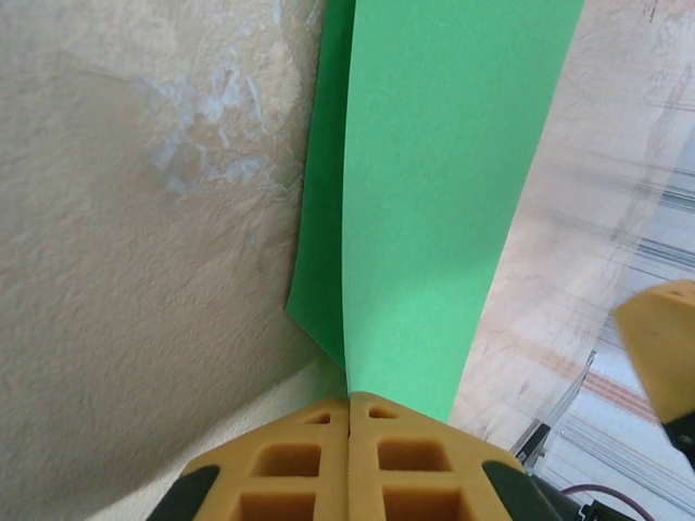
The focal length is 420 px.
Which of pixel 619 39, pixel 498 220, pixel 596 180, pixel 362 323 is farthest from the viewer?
pixel 596 180

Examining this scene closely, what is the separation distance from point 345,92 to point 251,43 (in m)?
0.02

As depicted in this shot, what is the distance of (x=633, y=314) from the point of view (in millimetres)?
159

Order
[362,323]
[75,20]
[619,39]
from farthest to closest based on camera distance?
[619,39], [362,323], [75,20]

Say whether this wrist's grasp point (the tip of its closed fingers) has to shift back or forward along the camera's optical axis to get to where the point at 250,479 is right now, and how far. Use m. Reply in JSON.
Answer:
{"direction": "back", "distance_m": 0.033}

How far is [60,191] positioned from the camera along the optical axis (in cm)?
5.3

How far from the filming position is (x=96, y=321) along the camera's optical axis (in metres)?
0.06

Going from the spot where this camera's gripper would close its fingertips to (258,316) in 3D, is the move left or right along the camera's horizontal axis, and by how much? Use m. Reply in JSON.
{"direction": "left", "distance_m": 0.018}

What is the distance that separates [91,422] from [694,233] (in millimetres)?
676

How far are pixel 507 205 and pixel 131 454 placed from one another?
0.455 feet

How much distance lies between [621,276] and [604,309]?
0.155 feet

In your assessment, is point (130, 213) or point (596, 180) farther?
point (596, 180)

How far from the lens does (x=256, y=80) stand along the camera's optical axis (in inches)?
2.62

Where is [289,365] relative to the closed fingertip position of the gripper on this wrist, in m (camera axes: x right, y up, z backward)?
(-0.014, 0.009, -0.006)

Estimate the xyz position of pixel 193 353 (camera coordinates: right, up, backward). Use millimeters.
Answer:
(-28, -18, -78)

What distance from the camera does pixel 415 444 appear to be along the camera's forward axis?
71mm

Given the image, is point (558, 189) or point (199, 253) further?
point (558, 189)

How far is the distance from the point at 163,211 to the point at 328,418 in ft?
0.16

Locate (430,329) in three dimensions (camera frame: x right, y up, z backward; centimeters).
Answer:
(2.9, -2.4, -14.2)

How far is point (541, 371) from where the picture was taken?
1.175 feet

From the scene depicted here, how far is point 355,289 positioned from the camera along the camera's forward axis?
0.334 ft

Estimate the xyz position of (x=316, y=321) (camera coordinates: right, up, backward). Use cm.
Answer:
(-0.6, -1.5, -9.7)

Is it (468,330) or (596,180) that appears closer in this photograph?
(468,330)

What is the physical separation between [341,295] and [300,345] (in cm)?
1.6

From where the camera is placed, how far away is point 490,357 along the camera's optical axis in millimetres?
224

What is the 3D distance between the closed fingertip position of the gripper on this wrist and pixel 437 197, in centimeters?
6.1

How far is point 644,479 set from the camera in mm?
634
